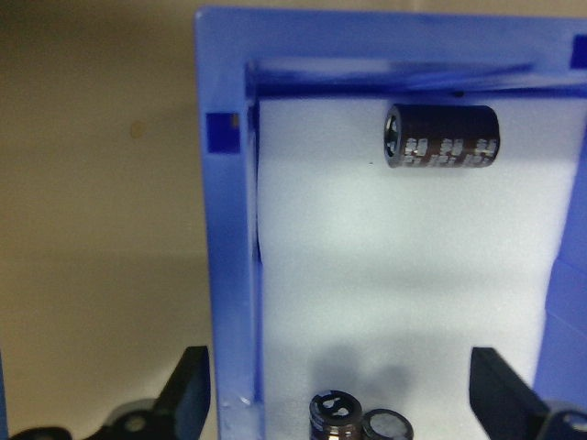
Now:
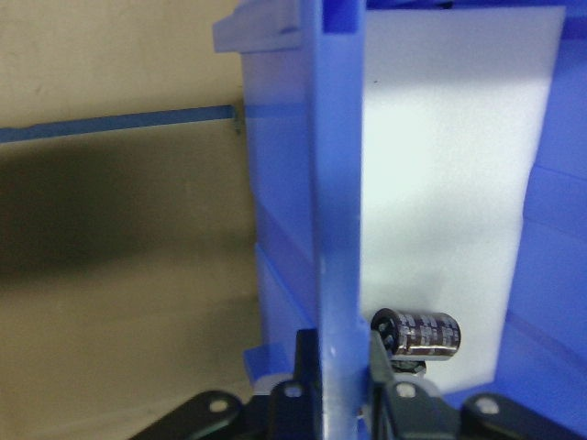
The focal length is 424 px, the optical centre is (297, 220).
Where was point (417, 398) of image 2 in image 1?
on the gripper
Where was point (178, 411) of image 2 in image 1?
on the gripper
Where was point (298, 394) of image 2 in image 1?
on the gripper
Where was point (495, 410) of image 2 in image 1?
on the gripper
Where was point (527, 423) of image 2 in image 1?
on the gripper
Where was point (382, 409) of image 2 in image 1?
on the gripper
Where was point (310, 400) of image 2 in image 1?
on the gripper
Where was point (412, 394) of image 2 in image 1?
on the gripper
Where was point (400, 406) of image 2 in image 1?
on the gripper
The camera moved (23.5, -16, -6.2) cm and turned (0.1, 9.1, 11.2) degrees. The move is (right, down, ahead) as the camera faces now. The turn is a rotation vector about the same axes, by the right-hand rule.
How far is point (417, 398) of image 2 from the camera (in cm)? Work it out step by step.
Match in image 1: it moves with the camera, so can't triangulate
Estimated depth ≈ 10.6 cm
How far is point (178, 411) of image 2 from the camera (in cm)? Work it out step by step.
Match in image 1: it moves with the camera, so can't triangulate
Estimated depth ≈ 10.4 cm
